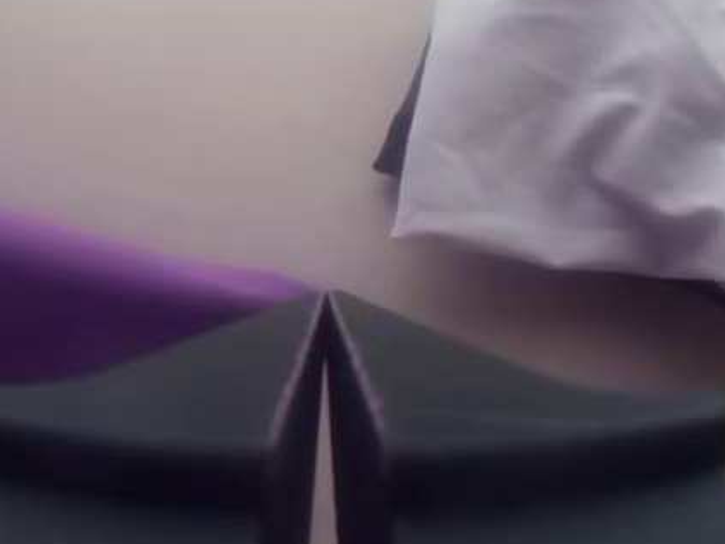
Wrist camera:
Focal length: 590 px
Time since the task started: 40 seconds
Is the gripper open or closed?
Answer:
The gripper looks closed, with its fingertips together.
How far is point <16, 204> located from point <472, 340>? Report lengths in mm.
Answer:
310 mm
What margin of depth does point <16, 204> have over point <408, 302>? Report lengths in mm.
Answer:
83 mm
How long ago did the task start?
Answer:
The task started 40 seconds ago.
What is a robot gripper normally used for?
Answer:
It is normally used for grasping and moving objects.
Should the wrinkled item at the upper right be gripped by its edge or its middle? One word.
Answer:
Edge
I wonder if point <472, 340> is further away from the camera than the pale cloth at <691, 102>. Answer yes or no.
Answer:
yes
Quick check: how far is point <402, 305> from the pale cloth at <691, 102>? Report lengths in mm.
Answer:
154 mm
